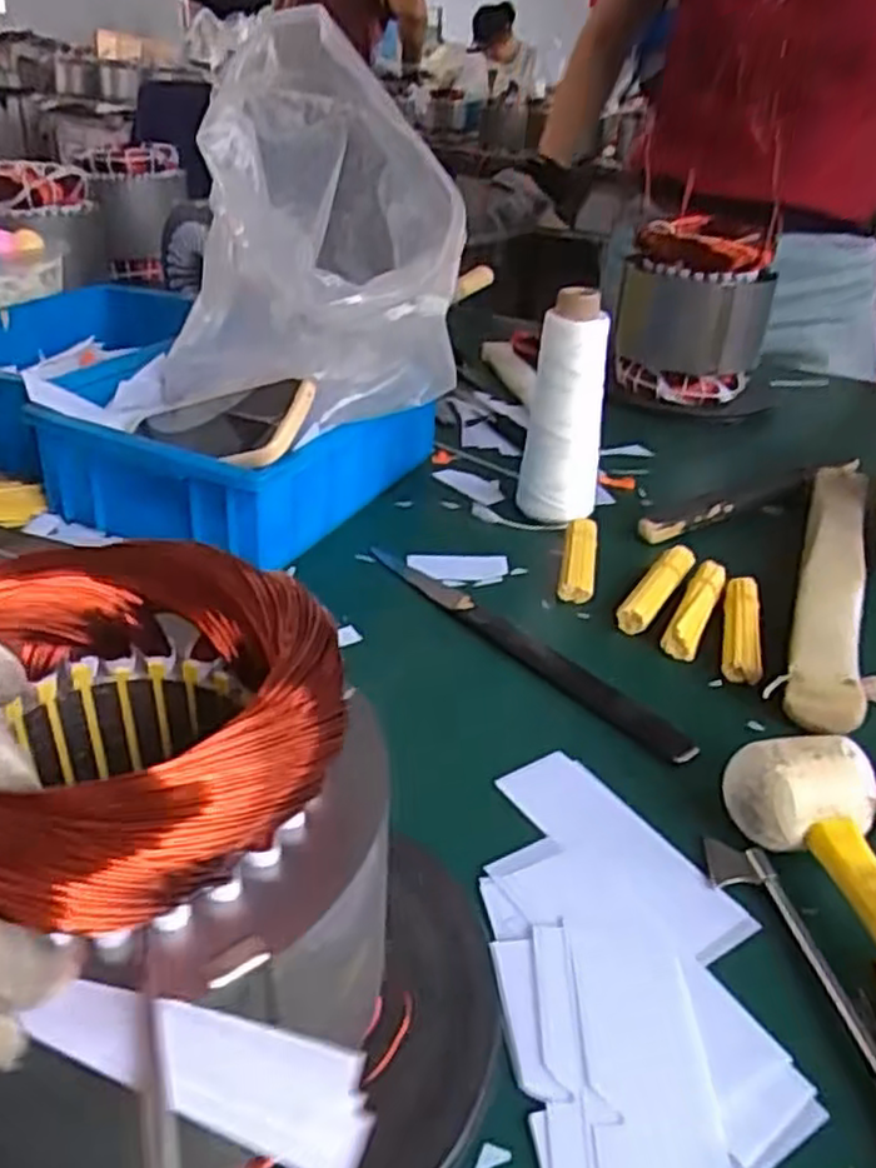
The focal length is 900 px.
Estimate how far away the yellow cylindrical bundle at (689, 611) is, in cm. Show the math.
Edges: (714, 561), (673, 659)
Actual span across the view: about 6.9 cm
Span in the image = sqrt((714 - 673)^2 + (659 - 561)^2) = 106 px
Depth = focal length * actual span / span in the image = 900 * 6.9 / 106 = 58.6 cm
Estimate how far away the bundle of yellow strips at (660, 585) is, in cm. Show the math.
Edges: (688, 548), (621, 632)
Actual span across the view: about 7.2 cm
Span in the image = sqrt((688 - 621)^2 + (632 - 548)^2) = 107 px
Depth = focal length * actual span / span in the image = 900 * 7.2 / 107 = 60.6 cm
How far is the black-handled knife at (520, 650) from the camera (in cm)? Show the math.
Edges: (376, 549), (691, 759)
Actual span across the view: about 23.4 cm
Span in the image = sqrt((691 - 376)^2 + (759 - 549)^2) = 379 px
Depth = focal length * actual span / span in the image = 900 * 23.4 / 379 = 55.6 cm
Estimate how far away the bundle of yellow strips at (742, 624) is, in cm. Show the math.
Edges: (742, 576), (742, 684)
Actual span across the view: about 6.8 cm
Span in the image = 684 - 576 = 108 px
Depth = focal length * actual span / span in the image = 900 * 6.8 / 108 = 56.7 cm
